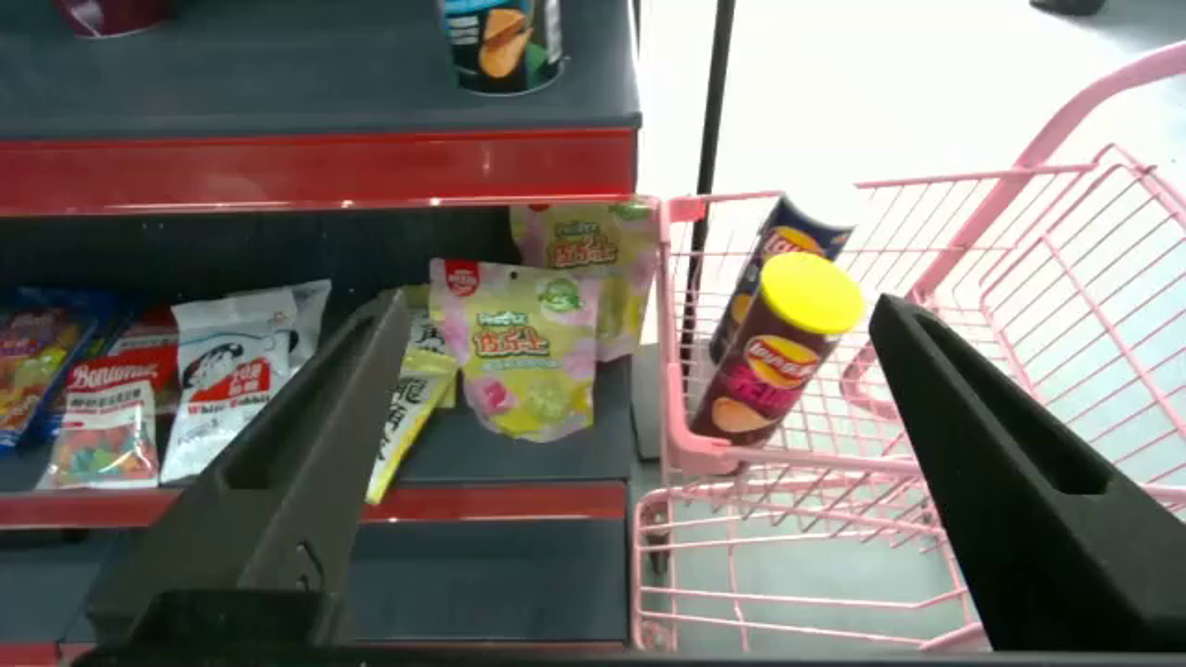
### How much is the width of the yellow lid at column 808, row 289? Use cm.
6.7 cm

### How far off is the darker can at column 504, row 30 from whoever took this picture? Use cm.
31.5 cm

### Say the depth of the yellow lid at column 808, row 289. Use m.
0.394 m

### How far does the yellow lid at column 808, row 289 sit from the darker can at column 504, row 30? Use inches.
9.5 in

